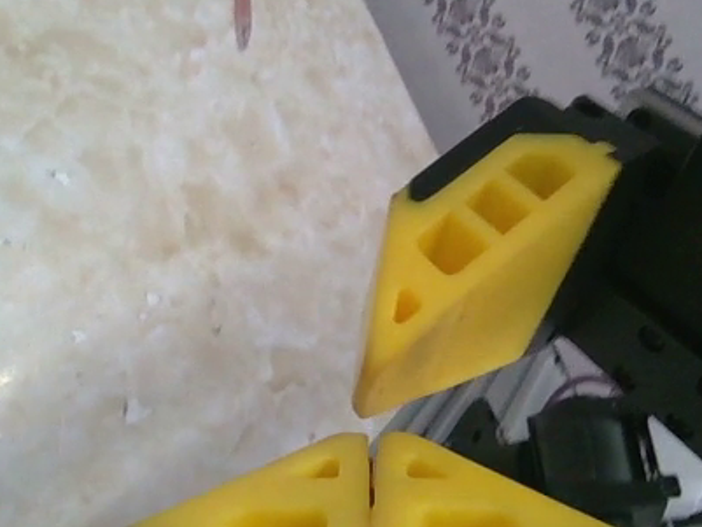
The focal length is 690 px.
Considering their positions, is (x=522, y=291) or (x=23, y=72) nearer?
(x=522, y=291)

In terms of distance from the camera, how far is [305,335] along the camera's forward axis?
43.6 cm

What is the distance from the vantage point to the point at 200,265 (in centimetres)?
38.4

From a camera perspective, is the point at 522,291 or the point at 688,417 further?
the point at 688,417

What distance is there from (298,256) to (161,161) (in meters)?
0.113

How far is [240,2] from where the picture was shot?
50.2 centimetres

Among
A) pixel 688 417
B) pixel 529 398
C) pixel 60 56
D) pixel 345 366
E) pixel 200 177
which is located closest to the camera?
pixel 688 417

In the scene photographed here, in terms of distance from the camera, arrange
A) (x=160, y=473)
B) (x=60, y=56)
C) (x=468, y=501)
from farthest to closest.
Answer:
(x=60, y=56) → (x=160, y=473) → (x=468, y=501)

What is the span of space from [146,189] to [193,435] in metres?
0.130

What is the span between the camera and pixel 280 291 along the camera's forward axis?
431mm

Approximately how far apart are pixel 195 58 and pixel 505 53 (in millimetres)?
379

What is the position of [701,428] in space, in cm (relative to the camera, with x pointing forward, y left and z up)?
(15.3, -7.8, -3.7)

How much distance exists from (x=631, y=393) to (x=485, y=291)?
68 mm

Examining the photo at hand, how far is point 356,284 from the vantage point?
500 millimetres

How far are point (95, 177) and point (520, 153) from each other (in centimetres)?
27.2

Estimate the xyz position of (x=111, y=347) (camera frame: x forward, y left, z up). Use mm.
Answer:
(322, 110, -38)

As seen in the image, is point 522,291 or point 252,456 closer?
point 522,291

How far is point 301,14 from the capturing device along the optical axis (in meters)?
0.576

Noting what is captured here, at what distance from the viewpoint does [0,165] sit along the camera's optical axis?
1.007ft

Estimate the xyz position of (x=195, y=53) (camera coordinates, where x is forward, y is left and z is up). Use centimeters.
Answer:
(44.3, 10.2, 13.7)

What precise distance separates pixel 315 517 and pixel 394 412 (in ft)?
1.385

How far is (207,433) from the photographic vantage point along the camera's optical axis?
13.75 inches

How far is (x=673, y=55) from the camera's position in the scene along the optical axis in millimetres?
633
